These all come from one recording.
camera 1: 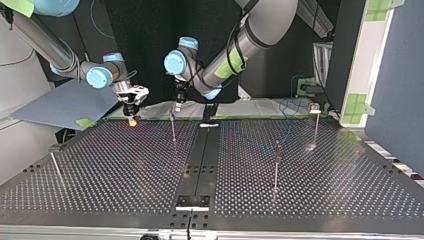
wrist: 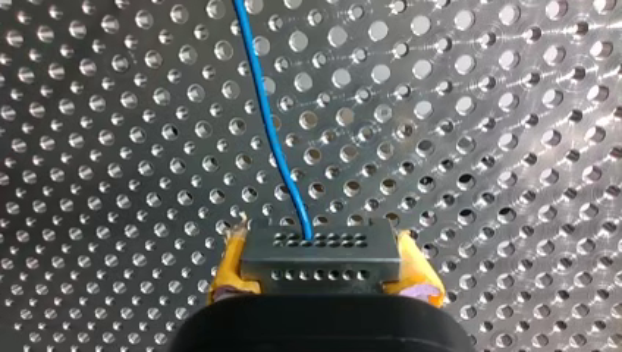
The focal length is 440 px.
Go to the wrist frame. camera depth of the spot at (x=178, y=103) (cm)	24.5
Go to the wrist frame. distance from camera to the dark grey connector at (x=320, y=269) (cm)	11.1
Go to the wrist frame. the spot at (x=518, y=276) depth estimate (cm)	24.8
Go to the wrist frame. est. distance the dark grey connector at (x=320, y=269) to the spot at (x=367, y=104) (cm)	13.6
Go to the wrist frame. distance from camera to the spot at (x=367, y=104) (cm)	22.9
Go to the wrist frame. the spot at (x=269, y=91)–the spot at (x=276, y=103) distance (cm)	0.7
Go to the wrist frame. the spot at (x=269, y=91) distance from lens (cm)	23.5
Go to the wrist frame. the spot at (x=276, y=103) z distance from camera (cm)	23.6
